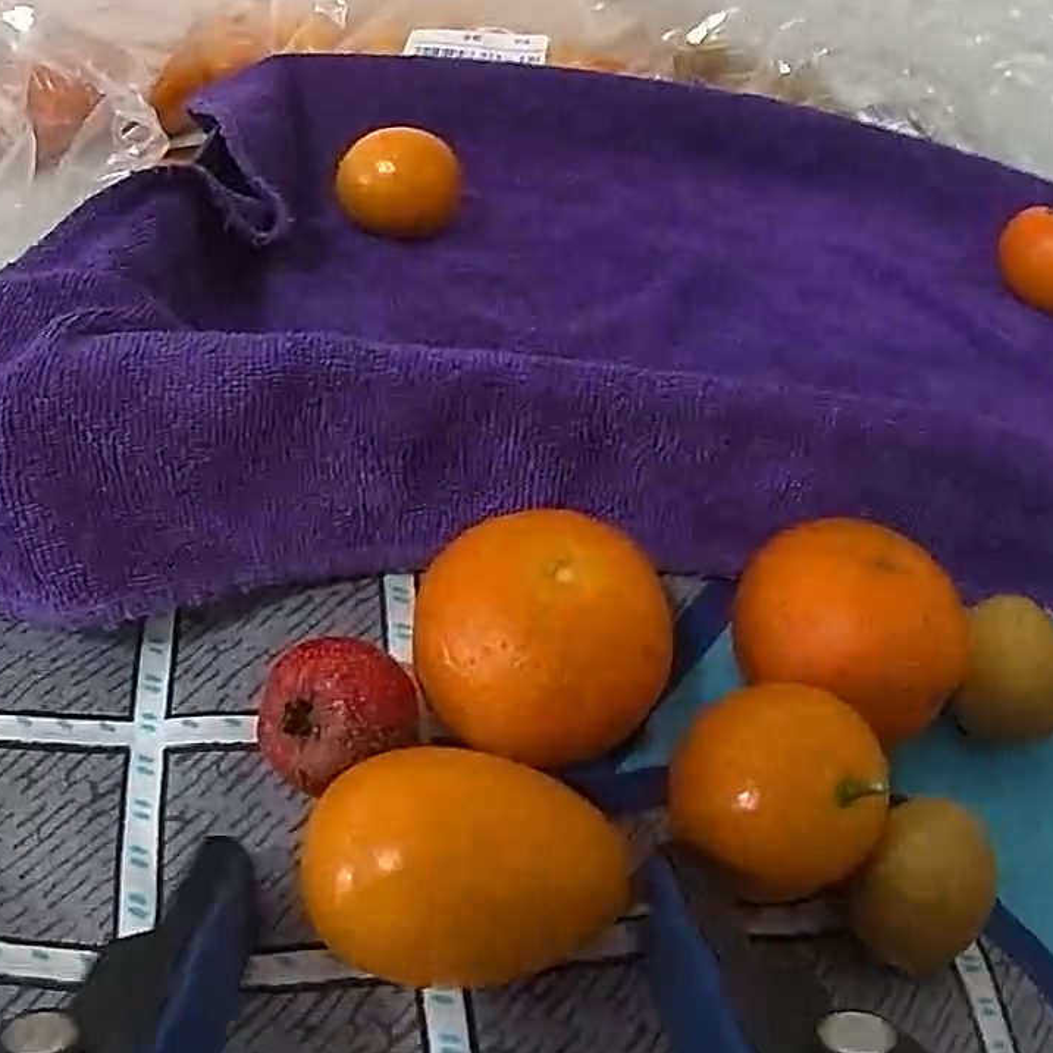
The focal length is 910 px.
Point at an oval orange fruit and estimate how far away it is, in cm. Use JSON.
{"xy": [463, 868], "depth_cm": 9.7}
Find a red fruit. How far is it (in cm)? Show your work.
Location: (338, 714)
Edges: (258, 743), (406, 668)
Span in pixels = √((406 - 258)² + (743 - 668)²) = 166 px
Actual span ≈ 2.4 cm
Depth = focal length × actual span / span in pixels = 910 × 2.4 / 166 = 13.2 cm
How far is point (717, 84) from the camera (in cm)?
31.0
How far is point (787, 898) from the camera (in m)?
0.110
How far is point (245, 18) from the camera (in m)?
0.307
